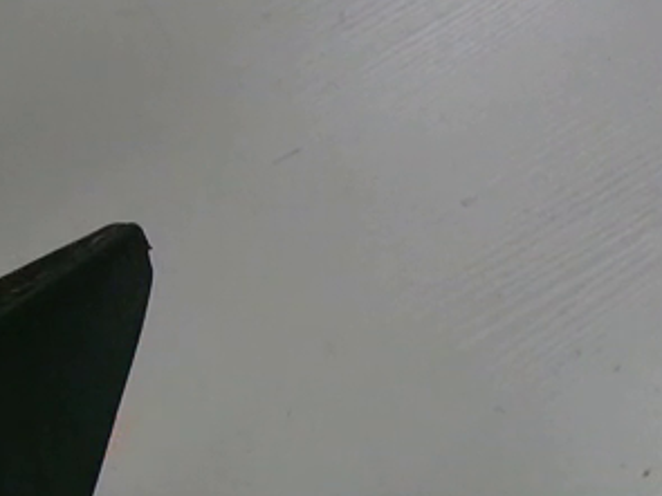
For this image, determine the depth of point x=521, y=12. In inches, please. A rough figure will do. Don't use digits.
sixteen inches
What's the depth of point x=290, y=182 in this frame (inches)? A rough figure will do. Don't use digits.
sixteen inches
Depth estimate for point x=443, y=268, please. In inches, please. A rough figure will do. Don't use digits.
sixteen inches
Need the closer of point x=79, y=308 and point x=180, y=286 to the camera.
point x=79, y=308
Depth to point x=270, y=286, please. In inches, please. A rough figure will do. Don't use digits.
sixteen inches
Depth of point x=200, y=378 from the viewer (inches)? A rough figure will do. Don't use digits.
sixteen inches
